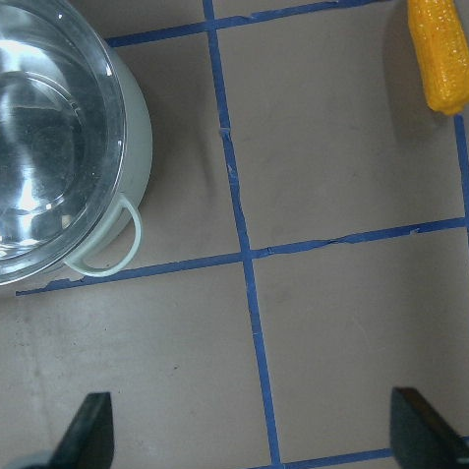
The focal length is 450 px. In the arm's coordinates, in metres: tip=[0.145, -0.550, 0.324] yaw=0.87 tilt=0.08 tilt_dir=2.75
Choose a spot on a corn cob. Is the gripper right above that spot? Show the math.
Corn cob: at (446, 68)
Spot straight below the gripper: (234, 284)
Offset right in the image ≈ 0.198 m
Offset up in the image ≈ 0.205 m
Image right, in the arm's axes = (cos(yaw), sin(yaw)) = (cos(0.87), sin(0.87)) = (0.645, 0.764)
Image up, in the arm's axes = (-sin(yaw), cos(yaw)) = (-0.764, 0.645)
Move = offset right × image right + offset up × image up = 0.198 × (0.645, 0.764) + 0.205 × (-0.764, 0.645) = (-0.029, 0.283) m
Goal = tip + move = (0.145, -0.550) + (-0.029, 0.283) = (0.116, -0.267) m
Length of the move = √((-0.029)² + 0.283²) = 0.284 m
Lined up (within 0.02 m)? 0.284 ≥ 0.02, so no
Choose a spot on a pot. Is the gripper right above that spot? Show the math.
Pot: at (26, 128)
Spot straight below the gripper: (234, 284)
Offset right in the image ≈ -0.184 m
Offset up in the image ≈ 0.152 m
Image right, in the arm's axes = (cos(yaw), sin(yaw)) = (cos(0.87), sin(0.87)) = (0.645, 0.764)
Image up, in the arm's axes = (-sin(yaw), cos(yaw)) = (-0.764, 0.645)
Move = offset right × image right + offset up × image up = -0.184 × (0.645, 0.764) + 0.152 × (-0.764, 0.645) = (-0.235, -0.043) m
Goal = tip + move = (0.145, -0.550) + (-0.235, -0.043) = (-0.090, -0.593) m
Length of the move = √((-0.235)² + (-0.043)²) = 0.239 m
Lined up (within 0.02 m)? 0.239 ≥ 0.02, so no
